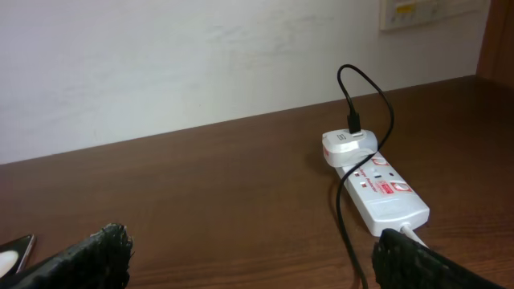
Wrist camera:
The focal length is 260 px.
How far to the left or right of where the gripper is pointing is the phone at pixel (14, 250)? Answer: left 33.1 cm
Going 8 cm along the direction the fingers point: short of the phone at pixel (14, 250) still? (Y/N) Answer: Y
